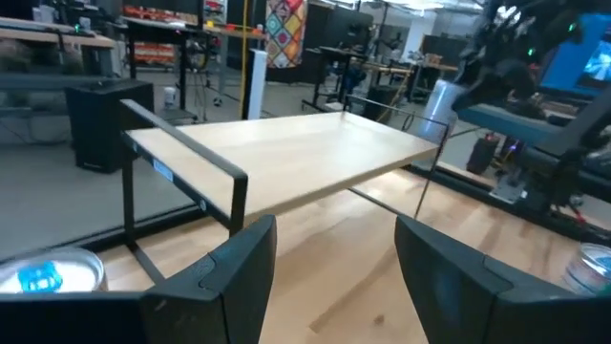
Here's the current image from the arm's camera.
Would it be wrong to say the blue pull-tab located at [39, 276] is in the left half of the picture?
no

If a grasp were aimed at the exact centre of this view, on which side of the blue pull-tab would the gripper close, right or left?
right

